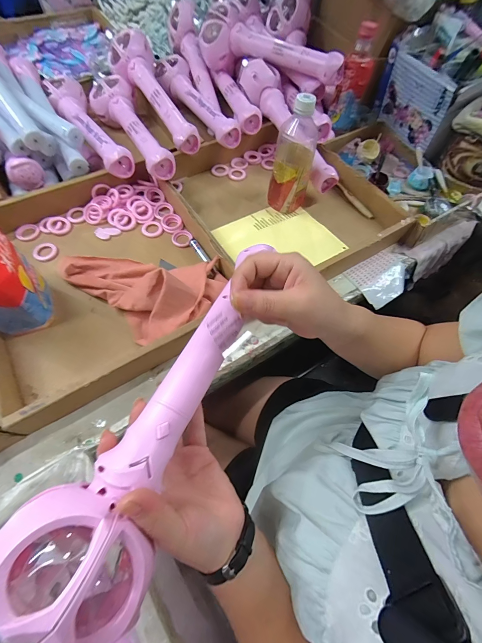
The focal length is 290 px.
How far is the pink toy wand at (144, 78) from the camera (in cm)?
59.3
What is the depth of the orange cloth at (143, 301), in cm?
45.0
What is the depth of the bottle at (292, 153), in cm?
50.8
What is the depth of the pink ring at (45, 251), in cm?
49.3
